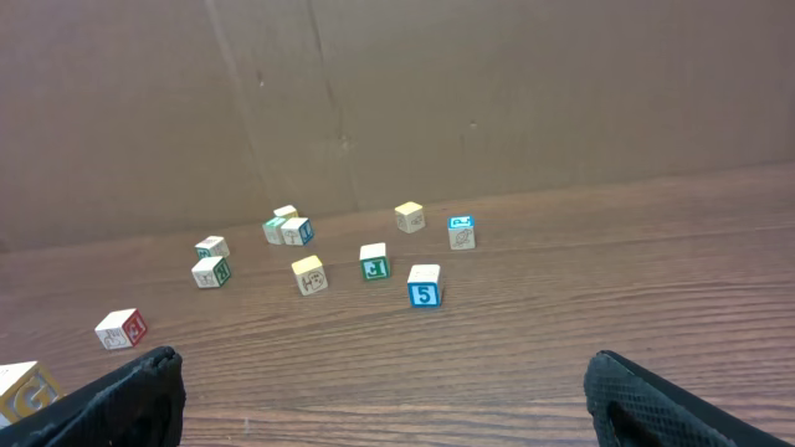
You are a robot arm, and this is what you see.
Q: how much sideways and how much vertical for the gripper to target the yellow cube near (29, 386)
a: left by 205 millimeters, then down by 107 millimeters
b: right by 205 millimeters, then down by 107 millimeters
c: right by 205 millimeters, then up by 107 millimeters
d: left by 205 millimeters, then up by 107 millimeters
A: a
Q: The green-faced cube near (374, 261) is to the right of the end effector, true?
a: Yes
b: No
A: b
Q: Quick one: fingertip distance to the cream cube near (307, 268)?
a: 372 millimeters
b: 182 millimeters
c: 89 millimeters
A: a
Q: How far forward, along the gripper's axis, is the yellow cube near (29, 386) from the tips of the jaws?
a: 93 millimeters
b: 179 millimeters
A: a
